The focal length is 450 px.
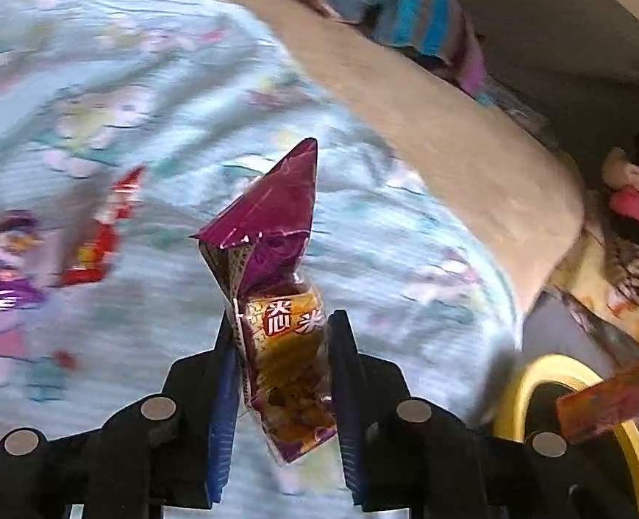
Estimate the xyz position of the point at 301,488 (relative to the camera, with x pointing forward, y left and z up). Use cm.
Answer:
(21.7, 0.8, -12.2)

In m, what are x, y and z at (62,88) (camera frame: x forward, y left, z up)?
(0.313, 0.214, 0.139)

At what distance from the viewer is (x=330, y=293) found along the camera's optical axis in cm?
34.1

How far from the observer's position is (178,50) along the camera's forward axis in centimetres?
46.2

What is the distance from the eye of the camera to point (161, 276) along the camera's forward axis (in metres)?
0.26

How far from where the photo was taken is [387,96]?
791 mm

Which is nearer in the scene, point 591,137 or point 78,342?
point 78,342

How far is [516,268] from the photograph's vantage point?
589 millimetres

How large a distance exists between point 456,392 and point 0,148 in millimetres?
376

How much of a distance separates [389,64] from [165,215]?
2.753 ft

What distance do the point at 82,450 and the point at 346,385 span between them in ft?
0.17

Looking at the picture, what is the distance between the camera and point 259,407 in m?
0.11

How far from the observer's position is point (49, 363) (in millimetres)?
188

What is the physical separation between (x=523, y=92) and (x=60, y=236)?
1629mm

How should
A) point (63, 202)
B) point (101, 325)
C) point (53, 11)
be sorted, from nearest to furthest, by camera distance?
point (101, 325) < point (63, 202) < point (53, 11)

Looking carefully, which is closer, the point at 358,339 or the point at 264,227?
the point at 264,227

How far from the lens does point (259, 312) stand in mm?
106
